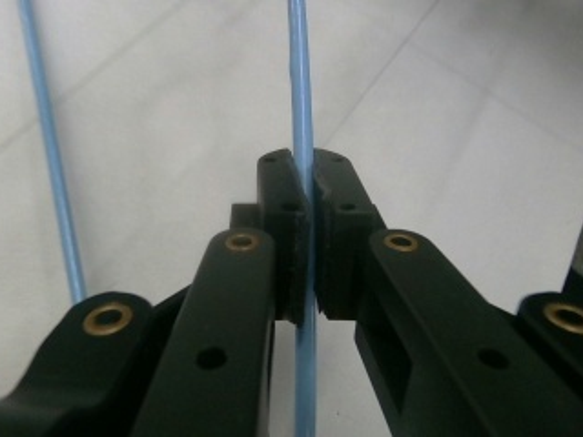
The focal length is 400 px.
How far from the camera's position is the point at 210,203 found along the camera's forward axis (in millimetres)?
141

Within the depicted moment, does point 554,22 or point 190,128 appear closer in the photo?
point 190,128

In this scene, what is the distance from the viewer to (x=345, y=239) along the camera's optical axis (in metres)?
0.09

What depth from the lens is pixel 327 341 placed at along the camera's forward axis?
0.429ft

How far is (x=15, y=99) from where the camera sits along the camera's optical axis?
0.14 m

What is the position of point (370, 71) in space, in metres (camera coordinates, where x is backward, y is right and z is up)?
(-0.180, 0.036, 0.066)

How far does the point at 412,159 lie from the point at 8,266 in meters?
0.15

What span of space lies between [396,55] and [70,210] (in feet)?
0.51

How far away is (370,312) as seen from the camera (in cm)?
8.3

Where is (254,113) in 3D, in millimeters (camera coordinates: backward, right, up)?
(-159, -15, 42)

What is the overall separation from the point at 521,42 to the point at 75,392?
0.798 ft

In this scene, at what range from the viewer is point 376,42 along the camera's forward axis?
188 millimetres

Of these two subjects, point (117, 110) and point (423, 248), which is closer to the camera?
point (423, 248)

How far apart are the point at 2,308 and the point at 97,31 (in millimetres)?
115

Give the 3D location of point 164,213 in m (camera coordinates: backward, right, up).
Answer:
(-0.136, -0.045, 0.002)

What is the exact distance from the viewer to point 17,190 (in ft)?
0.42

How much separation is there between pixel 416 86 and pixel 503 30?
0.07m

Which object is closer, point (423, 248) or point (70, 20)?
point (423, 248)

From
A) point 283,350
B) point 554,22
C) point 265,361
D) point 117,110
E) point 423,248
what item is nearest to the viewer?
point 265,361

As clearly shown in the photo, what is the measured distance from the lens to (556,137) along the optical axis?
7.35 inches

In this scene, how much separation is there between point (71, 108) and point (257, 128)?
0.07 m

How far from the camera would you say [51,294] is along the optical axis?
119mm

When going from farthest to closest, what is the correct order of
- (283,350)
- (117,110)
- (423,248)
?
(117,110)
(283,350)
(423,248)
